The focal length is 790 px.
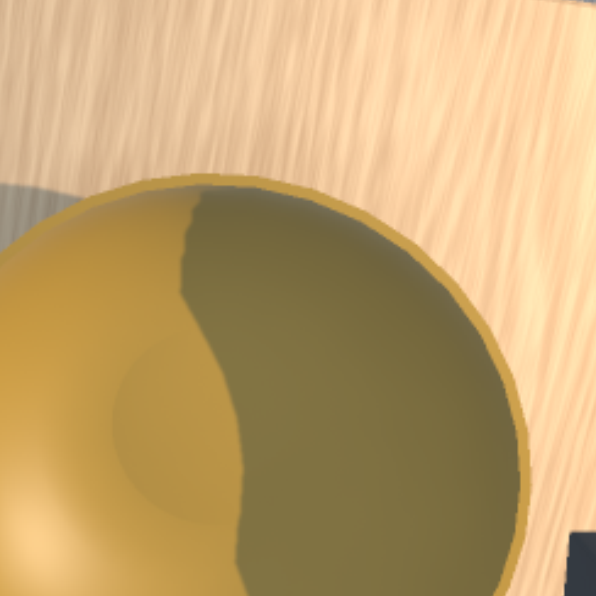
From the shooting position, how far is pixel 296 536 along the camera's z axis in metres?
0.28

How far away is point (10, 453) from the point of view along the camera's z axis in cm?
24.9

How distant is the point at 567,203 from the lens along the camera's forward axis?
26.6 centimetres

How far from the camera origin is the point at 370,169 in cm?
25.9

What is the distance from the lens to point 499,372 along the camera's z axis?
222mm

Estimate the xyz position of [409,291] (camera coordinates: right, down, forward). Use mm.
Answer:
(31, -2, 236)

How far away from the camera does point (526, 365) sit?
27.6cm

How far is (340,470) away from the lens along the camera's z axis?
10.74 inches

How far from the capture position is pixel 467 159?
0.26 meters

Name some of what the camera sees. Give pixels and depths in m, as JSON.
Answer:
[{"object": "bowl", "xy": [218, 470], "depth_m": 0.271}]
